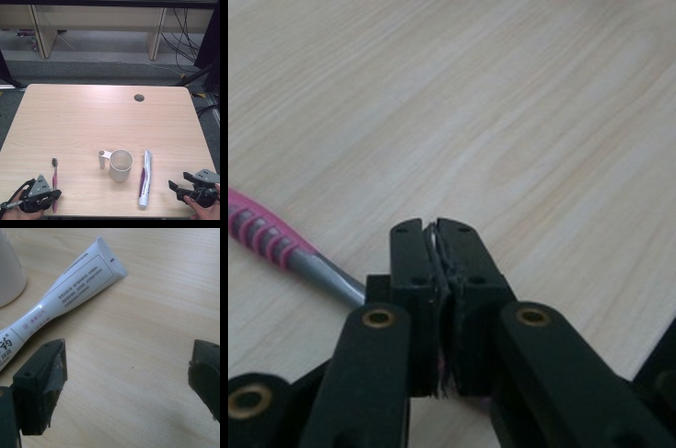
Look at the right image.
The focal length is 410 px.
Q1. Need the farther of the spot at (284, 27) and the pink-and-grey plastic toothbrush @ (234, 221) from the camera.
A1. The spot at (284, 27)

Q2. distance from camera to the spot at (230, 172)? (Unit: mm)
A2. Around 123 mm

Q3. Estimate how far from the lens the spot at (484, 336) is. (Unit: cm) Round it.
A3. Around 8 cm

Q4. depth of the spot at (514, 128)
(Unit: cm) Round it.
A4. Around 14 cm

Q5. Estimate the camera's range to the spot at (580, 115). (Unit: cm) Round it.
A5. Around 15 cm

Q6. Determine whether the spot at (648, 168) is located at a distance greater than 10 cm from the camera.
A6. Yes

